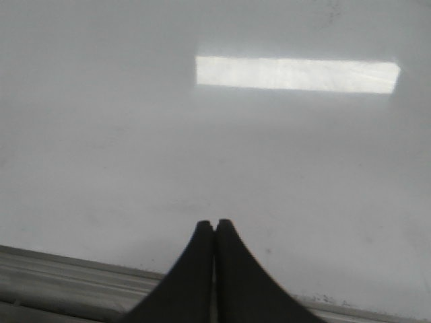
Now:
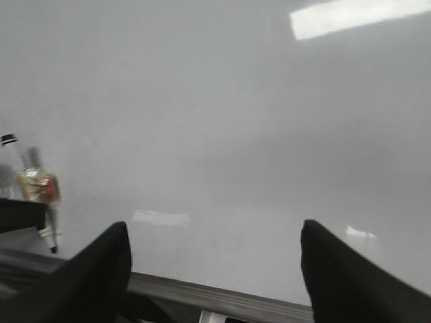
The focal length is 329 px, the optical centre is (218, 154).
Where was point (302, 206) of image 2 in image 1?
[133, 116]
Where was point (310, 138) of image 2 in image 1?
[165, 20]
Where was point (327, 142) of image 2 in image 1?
[187, 31]
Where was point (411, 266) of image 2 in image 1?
[265, 211]
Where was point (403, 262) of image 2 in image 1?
[256, 206]
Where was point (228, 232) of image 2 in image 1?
[6, 145]
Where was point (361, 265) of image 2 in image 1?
on the gripper
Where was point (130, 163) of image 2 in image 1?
out of view
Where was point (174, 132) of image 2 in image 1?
out of view
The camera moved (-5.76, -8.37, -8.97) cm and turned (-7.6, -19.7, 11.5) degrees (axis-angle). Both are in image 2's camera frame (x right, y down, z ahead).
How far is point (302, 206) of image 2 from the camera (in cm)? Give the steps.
In image 1: (133, 116)
Lens distortion: small
Without the rotation = (133, 116) rotated by (7.6, 19.7, -11.5) degrees = (237, 79)
Disparity in y = 79 - 206 = -127 px
Pixels from centre = 79 - 154 = -75 px
Depth = (focal length * move down - pixels from centre * move ahead) / disparity = (329 * (-8.37) - (-75) * (-8.97)) / (-127) = (-2753.73 - 672.75) / (-127) = -3426.48 / (-127) = 27.0 cm
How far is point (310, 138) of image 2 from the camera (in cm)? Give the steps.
In image 1: (165, 20)
Lens distortion: small
Without the rotation = (165, 20) rotated by (7.6, 19.7, -11.5) degrees = (247, -30)
Disparity in y = -30 - 138 = -168 px
Pixels from centre = -30 - 154 = -184 px
Depth = (focal length * move down - pixels from centre * move ahead) / disparity = (329 * (-8.37) - (-184) * (-8.97)) / (-168) = (-2753.73 - 1650.48) / (-168) = -4404.21 / (-168) = 26.2 cm
